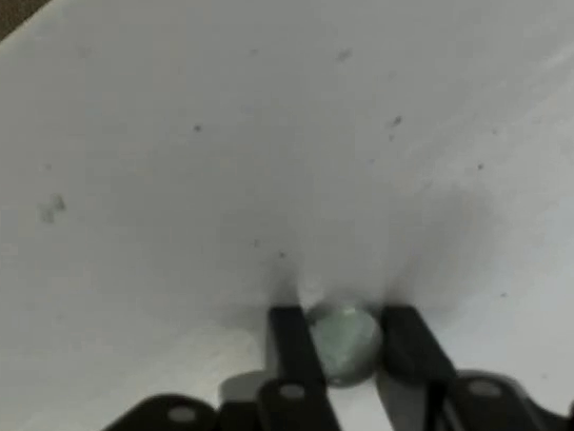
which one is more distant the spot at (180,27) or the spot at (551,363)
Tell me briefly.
My answer is the spot at (551,363).

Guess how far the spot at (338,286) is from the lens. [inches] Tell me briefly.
6.6 inches or so.

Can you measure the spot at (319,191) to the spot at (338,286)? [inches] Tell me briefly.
Close to 0.9 inches.

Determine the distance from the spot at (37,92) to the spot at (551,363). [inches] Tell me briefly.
Straight line: 4.9 inches.

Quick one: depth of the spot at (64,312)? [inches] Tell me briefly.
The depth is 6.5 inches.

